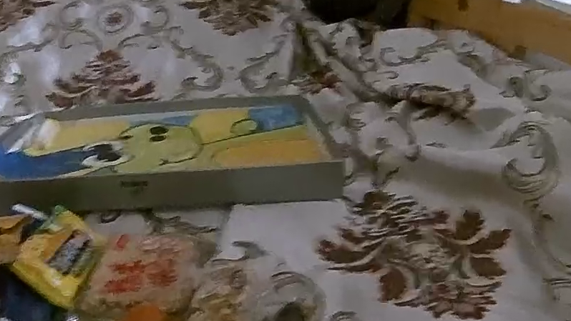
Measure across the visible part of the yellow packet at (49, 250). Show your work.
Actual size: about 5.2 cm
Edges: (27, 238), (89, 273)
Apparent size = sqrt((89 - 27)^2 + (273 - 238)^2) = 71 px
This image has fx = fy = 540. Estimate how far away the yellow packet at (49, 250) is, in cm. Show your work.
Depth = focal length * actual size / apparent size = 540 * 5.2 / 71 = 39.5 cm
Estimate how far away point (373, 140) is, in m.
0.545
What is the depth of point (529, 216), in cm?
39.1
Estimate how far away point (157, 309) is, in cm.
33.7
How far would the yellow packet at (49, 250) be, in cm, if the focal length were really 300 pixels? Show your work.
Depth = focal length * actual size / apparent size = 300 * 5.2 / 71 = 22.0 cm
